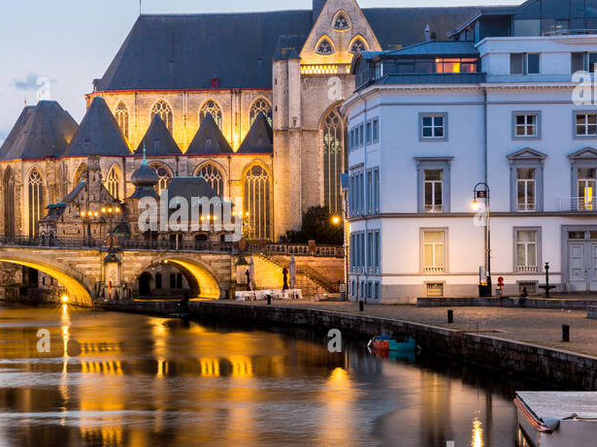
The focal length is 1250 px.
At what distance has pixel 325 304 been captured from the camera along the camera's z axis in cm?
7167

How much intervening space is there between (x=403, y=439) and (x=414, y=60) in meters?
36.4

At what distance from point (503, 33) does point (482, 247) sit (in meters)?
11.4

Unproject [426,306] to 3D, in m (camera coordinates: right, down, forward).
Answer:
(6.19, 4.07, 61.30)

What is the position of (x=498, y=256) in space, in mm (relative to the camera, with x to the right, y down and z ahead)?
(10046, 1683, 64088)

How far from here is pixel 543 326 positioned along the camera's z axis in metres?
47.3

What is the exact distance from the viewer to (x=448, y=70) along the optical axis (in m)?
65.3

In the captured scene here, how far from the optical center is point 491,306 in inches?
2345

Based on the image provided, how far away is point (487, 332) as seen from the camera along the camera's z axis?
45.1 meters

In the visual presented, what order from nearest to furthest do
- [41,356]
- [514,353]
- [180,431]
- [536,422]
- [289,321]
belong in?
[536,422], [180,431], [514,353], [41,356], [289,321]

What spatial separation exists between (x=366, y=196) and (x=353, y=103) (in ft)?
19.6

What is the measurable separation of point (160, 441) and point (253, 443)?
2.47 metres

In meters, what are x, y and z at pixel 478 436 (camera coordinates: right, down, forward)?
(4.49, 5.37, 31.71)

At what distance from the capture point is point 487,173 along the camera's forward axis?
64.1 meters

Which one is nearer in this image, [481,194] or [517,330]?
[517,330]

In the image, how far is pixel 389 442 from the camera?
31540mm

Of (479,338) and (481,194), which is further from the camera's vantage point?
(481,194)

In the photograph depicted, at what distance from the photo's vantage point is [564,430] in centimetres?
2570

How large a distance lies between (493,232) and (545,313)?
33.1ft

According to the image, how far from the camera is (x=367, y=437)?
3241 centimetres

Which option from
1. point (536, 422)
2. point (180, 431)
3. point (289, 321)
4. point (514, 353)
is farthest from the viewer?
point (289, 321)

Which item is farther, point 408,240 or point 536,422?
point 408,240

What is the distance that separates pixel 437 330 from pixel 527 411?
19822 mm
